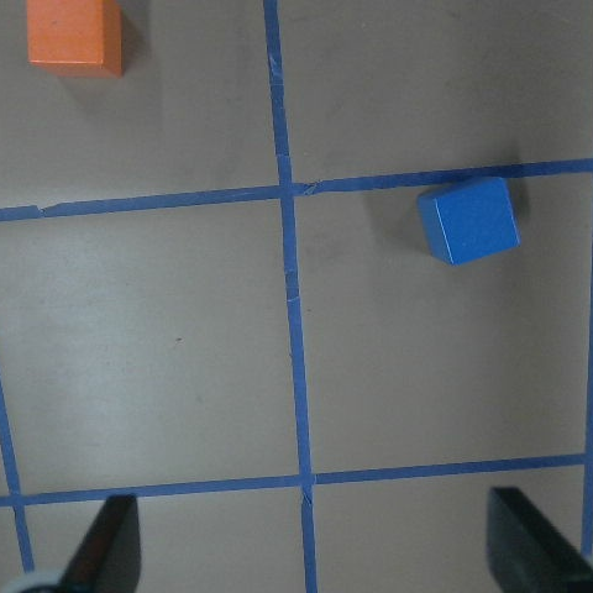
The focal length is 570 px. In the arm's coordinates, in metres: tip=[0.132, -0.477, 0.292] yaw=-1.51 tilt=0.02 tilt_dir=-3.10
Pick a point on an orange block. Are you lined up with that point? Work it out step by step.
Orange block: pixel (73, 33)
Spot straight below the gripper: (285, 324)
Offset right in the image ≈ -0.133 m
Offset up in the image ≈ 0.201 m
Image right, in the arm's axes = (cos(yaw), sin(yaw)) = (cos(-1.51), sin(-1.51)) = (0.061, -0.998)
Image up, in the arm's axes = (-sin(yaw), cos(yaw)) = (0.998, 0.061)
Move = offset right × image right + offset up × image up = -0.133 × (0.061, -0.998) + 0.201 × (0.998, 0.061) = (0.192, 0.145) m
New position = tip + move = (0.132, -0.477) + (0.192, 0.145) = (0.324, -0.332) m
Distance to move = √(0.192² + 0.145²) = 0.241 m
Lined up (within 0.02 m)? 0.241 ≥ 0.02, so no
